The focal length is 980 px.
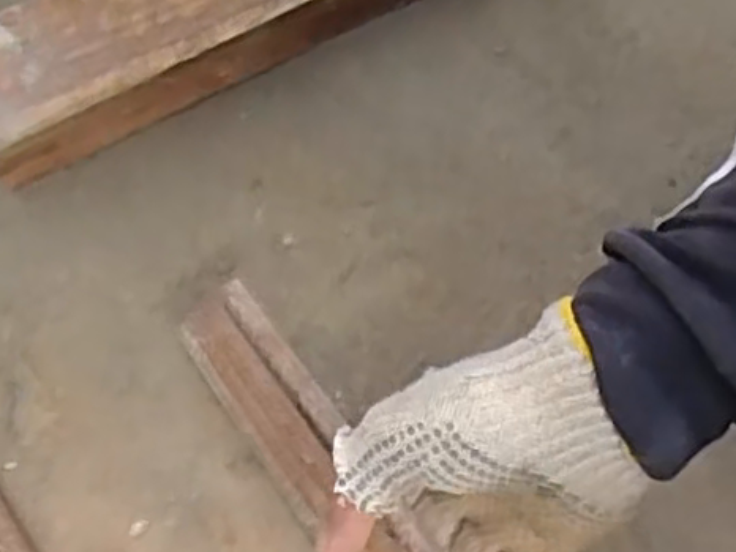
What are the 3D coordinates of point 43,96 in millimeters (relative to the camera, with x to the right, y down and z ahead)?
(-165, -91, 487)

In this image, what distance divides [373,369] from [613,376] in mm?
178

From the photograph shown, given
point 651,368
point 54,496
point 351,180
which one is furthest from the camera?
point 351,180

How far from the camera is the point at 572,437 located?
1.156 feet

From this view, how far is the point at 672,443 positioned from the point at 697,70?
29.3 centimetres

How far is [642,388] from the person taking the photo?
343 millimetres

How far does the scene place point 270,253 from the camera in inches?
20.21

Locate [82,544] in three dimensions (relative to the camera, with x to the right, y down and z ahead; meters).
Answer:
(-0.136, 0.127, 0.476)

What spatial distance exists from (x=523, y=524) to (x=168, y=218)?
0.799 ft

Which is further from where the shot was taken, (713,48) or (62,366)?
(713,48)

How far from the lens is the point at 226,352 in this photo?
1.510 feet

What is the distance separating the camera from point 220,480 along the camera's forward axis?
0.48 metres

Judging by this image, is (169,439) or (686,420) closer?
(686,420)

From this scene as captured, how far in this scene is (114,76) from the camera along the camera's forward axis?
1.593 ft

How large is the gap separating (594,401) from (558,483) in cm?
3.5

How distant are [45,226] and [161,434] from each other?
4.99 inches

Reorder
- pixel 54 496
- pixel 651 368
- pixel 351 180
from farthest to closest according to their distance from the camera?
pixel 351 180 > pixel 54 496 > pixel 651 368

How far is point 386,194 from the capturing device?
1.740 ft

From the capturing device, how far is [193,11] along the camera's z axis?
1.624 ft

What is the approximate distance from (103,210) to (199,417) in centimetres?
12.2

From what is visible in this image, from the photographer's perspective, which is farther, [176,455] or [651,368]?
[176,455]

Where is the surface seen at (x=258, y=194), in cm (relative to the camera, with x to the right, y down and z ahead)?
(-6.0, -4.4, 53.0)

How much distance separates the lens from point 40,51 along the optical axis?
0.49m
